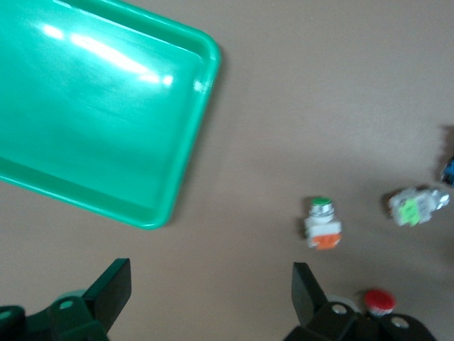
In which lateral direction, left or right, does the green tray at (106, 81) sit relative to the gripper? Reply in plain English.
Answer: Easy: left.
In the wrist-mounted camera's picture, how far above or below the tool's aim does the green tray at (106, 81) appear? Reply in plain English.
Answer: That's 16.1cm up, gripper frame.
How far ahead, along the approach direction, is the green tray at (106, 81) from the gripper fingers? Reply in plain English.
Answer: Close to 19.1cm.
